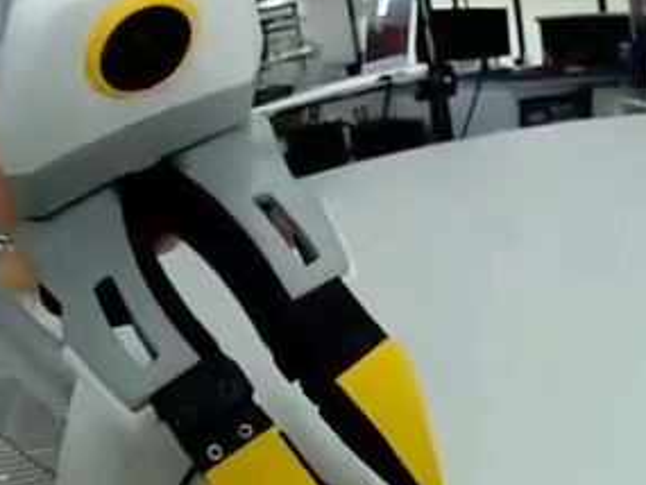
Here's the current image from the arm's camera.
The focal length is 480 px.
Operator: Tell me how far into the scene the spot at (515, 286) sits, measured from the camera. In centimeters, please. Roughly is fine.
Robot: Roughly 24 cm.
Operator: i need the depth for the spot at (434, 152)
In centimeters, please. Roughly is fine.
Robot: The spot at (434, 152) sits about 58 cm away.
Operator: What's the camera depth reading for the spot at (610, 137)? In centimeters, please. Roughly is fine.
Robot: Somewhere near 52 cm.
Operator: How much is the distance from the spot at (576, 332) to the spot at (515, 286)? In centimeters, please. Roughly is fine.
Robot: About 5 cm.
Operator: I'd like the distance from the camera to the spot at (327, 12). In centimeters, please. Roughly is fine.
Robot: 375 cm or so.
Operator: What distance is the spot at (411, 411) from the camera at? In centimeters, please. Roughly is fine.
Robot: It's roughly 12 cm from the lens.
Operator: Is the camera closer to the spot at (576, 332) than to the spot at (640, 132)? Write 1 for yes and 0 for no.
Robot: 1
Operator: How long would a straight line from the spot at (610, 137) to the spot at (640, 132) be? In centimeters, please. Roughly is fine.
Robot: I get 6 cm.
